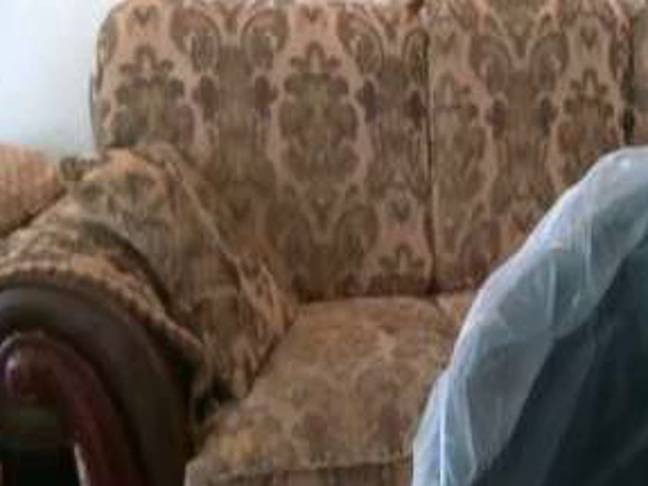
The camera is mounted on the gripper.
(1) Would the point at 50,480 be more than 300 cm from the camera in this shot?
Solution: No
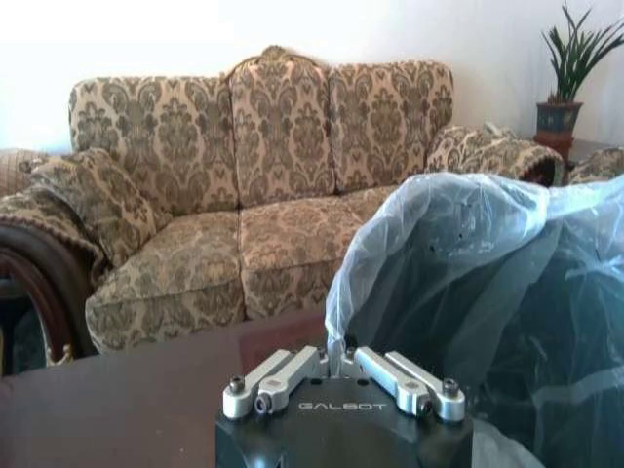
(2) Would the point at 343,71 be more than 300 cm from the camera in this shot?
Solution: No
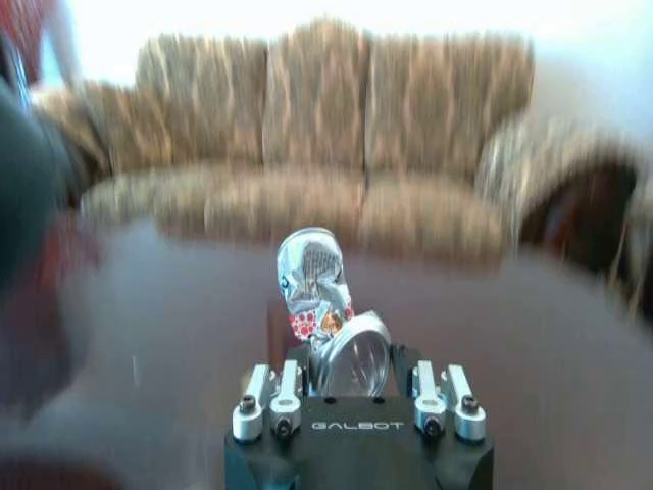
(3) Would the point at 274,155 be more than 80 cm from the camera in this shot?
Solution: Yes
